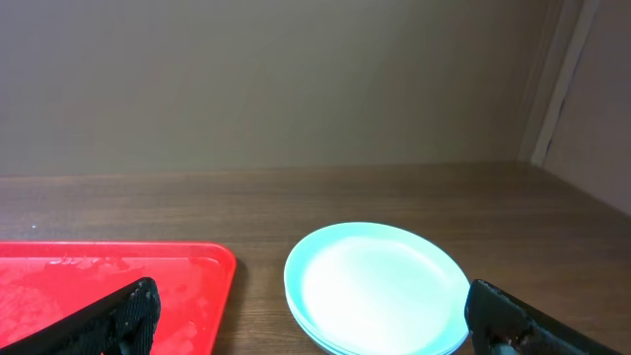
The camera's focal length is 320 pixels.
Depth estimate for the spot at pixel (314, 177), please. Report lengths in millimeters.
590
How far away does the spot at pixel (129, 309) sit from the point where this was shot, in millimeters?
80
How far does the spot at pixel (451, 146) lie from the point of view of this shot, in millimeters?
641
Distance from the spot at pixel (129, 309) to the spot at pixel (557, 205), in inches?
24.1
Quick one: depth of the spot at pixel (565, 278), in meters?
0.359
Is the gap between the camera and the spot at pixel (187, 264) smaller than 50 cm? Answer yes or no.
Yes.
